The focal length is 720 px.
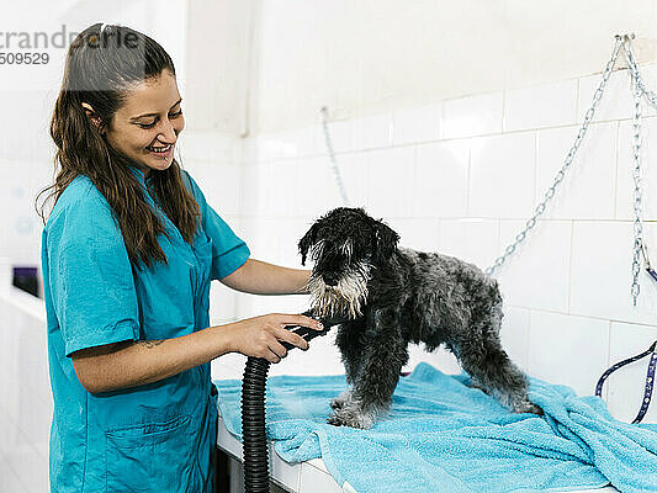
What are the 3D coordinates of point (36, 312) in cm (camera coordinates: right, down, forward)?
(-86, 19, 212)

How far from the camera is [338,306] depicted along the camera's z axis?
3.44ft

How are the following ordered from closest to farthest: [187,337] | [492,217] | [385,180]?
[187,337]
[492,217]
[385,180]

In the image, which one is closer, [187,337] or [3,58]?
[187,337]

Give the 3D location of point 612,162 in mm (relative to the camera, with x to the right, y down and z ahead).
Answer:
(531, -158, 1348)

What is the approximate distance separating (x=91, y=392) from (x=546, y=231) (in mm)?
930

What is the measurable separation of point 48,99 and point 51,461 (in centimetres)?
106

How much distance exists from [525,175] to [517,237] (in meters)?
0.13

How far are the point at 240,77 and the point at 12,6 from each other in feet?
2.57

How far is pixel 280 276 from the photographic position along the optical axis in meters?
1.35

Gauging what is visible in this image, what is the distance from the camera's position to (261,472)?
106 cm

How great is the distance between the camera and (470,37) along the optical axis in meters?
1.67

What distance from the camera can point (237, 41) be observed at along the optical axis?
2578 millimetres

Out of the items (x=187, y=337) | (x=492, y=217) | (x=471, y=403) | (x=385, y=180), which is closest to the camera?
(x=187, y=337)

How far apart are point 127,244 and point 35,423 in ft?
4.35

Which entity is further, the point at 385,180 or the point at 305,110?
the point at 305,110

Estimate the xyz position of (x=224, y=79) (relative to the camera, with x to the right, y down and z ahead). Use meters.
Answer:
(-0.37, -0.60, 2.57)

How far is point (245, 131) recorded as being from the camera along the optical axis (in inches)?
103

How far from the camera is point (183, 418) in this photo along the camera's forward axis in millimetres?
1125

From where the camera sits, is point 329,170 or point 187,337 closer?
point 187,337

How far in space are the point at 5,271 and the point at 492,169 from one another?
83.0 inches

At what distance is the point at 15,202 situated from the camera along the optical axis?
9.68 ft

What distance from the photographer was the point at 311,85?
2.24m
